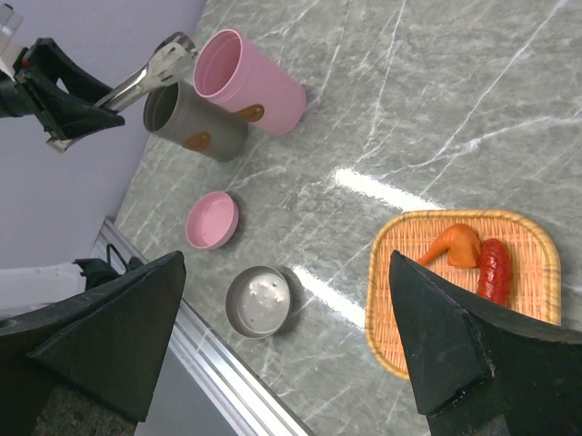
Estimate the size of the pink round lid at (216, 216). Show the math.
Real span ≈ 11.1 cm
Edge pixels: (190, 243), (233, 200)
Span in the image = √((233 - 190)² + (243 - 200)²) = 61 px
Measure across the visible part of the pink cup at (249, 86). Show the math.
Real span ≈ 9.3 cm
Edge pixels: (234, 111), (267, 58)
Span in the image = √((267 - 234)² + (111 - 58)²) = 62 px
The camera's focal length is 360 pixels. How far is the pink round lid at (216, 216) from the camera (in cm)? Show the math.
Depth = focal length × real span / span in the image = 360 × 11.1 / 61 = 65.5 cm
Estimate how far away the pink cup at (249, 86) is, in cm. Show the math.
Depth = focal length × real span / span in the image = 360 × 9.3 / 62 = 54.0 cm
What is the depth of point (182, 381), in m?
0.653
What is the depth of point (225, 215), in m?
0.663
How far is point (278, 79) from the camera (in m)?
0.554
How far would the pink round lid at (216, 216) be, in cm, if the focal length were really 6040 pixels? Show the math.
Depth = focal length × real span / span in the image = 6040 × 11.1 / 61 = 1099.1 cm
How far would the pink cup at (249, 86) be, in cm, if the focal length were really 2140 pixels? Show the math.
Depth = focal length × real span / span in the image = 2140 × 9.3 / 62 = 321.0 cm
